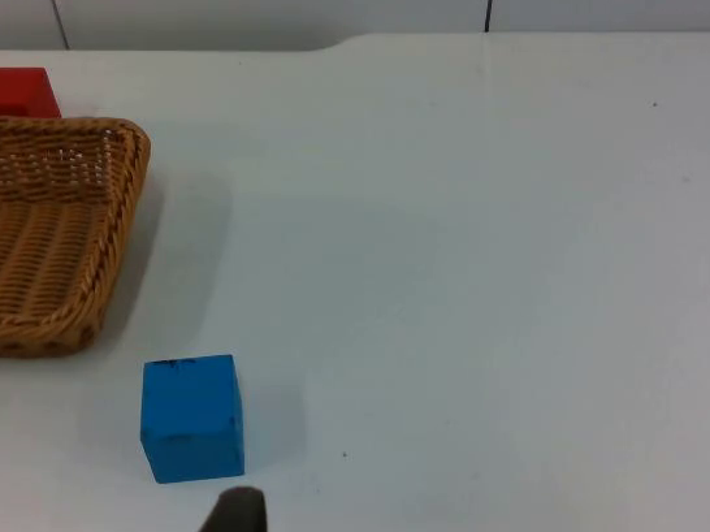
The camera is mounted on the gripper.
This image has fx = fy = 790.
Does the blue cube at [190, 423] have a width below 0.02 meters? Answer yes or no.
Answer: No.
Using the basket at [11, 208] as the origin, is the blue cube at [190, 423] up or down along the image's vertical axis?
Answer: down
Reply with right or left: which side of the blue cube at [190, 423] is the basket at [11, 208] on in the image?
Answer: left
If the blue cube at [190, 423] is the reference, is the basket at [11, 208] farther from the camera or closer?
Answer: farther
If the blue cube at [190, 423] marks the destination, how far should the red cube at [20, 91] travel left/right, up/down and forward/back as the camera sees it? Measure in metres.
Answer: right 0.162 / down 0.232 / back 0.220
